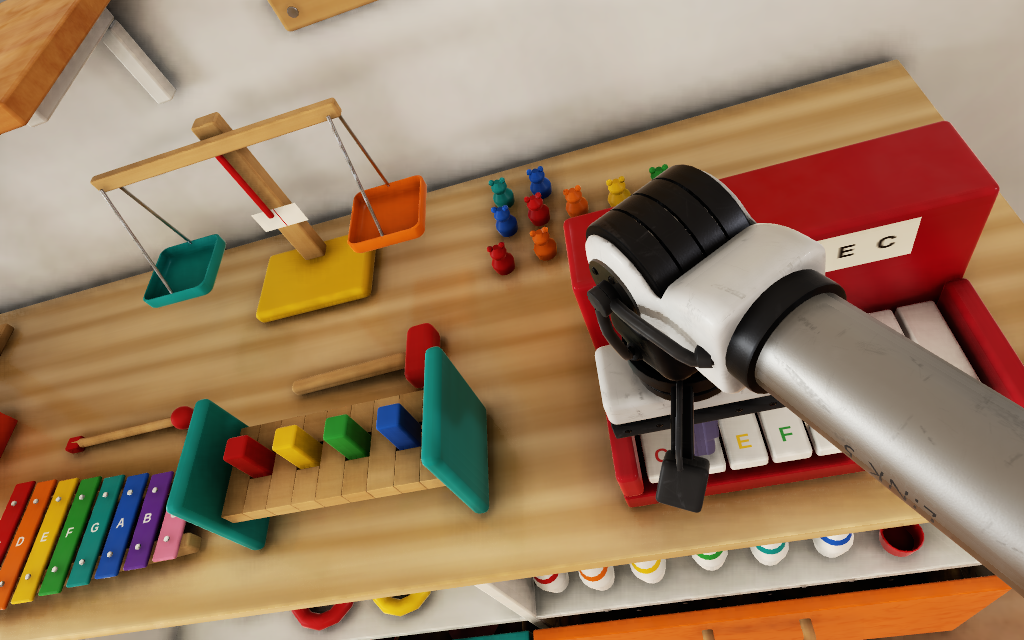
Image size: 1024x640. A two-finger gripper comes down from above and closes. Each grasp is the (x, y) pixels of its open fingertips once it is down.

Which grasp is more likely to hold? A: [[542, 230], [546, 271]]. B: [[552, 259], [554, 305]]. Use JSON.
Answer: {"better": "A", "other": "misses"}

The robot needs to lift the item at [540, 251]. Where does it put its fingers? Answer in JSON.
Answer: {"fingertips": [[534, 264], [558, 234]]}

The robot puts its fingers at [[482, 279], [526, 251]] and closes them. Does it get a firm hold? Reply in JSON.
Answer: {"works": true}

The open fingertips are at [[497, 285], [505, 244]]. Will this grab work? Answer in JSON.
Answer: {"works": true}

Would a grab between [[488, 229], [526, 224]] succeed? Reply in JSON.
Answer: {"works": true}

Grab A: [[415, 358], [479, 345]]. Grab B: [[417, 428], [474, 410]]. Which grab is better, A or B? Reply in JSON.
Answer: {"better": "B", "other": "slips"}

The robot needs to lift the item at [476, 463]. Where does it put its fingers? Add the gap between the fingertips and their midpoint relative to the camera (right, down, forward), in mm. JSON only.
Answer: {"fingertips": [[414, 410], [477, 393]], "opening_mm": 59, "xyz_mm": [-57, 71, 537]}

